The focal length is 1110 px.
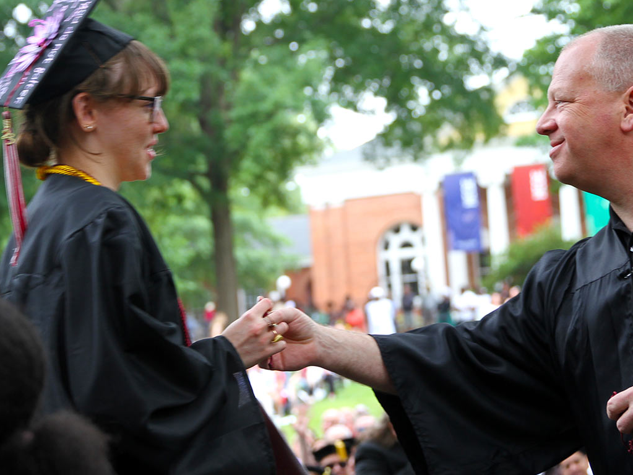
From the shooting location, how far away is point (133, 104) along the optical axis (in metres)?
2.85

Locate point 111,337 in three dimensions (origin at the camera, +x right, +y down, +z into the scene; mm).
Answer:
(-445, 216, 2403)

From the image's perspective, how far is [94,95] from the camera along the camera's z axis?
2.81m

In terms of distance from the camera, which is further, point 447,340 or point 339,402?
point 339,402

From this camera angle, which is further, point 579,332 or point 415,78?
point 415,78

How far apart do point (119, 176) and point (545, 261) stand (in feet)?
4.50

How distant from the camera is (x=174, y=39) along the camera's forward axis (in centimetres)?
1950

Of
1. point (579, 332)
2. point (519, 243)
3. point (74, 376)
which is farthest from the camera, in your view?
point (519, 243)

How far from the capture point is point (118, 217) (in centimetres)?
255

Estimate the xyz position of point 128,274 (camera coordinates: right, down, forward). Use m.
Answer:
(-0.42, 0.08, 2.46)

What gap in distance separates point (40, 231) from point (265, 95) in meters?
16.4

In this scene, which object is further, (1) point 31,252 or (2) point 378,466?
(2) point 378,466

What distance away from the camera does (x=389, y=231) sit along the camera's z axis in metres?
55.1

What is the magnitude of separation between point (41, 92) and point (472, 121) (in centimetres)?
1968

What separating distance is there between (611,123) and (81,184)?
1470 mm

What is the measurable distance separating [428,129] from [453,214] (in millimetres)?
16492

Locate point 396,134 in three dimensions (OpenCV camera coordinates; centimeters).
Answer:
(160, -207, 2213)

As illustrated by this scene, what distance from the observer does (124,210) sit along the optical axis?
2.59 m

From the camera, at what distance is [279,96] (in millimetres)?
18435

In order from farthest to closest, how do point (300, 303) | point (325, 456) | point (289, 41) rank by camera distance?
1. point (300, 303)
2. point (289, 41)
3. point (325, 456)

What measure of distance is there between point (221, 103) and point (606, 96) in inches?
711

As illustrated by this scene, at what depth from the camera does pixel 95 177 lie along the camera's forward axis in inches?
110

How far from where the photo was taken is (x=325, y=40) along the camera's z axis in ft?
66.1
